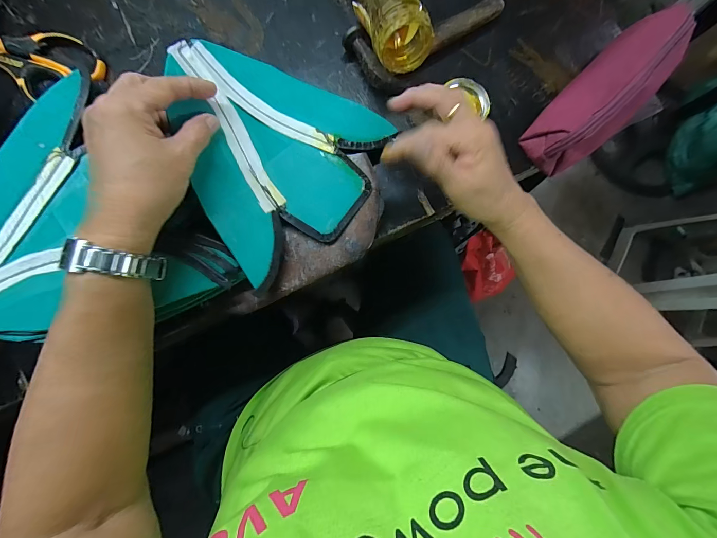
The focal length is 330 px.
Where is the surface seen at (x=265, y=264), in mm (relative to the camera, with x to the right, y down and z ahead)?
(-84, -4, 299)

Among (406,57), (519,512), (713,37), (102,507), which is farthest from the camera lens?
(713,37)

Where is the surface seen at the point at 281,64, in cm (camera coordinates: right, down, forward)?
(-8.6, -22.9, 36.9)

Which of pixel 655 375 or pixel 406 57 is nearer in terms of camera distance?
pixel 655 375

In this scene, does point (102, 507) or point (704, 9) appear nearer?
point (102, 507)

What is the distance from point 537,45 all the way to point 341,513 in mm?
520

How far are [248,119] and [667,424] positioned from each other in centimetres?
40.4

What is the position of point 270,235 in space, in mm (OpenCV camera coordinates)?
(-81, -31, 306)

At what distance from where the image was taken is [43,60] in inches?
13.04

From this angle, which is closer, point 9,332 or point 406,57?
point 9,332

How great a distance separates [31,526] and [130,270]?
16.3 centimetres

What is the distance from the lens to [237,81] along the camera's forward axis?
1.004ft

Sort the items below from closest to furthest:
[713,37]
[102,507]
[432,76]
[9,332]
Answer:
1. [102,507]
2. [9,332]
3. [432,76]
4. [713,37]

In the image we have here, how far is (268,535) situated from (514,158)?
422 mm

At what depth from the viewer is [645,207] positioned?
4.122 ft

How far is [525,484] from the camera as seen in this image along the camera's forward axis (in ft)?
0.606

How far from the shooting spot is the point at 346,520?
0.197m

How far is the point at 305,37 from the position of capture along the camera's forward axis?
375mm

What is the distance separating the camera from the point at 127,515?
9.34 inches

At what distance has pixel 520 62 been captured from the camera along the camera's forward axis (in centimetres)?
40.0

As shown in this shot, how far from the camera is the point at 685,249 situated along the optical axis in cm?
119.5

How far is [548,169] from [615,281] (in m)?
0.149

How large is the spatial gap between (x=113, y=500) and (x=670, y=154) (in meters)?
1.686
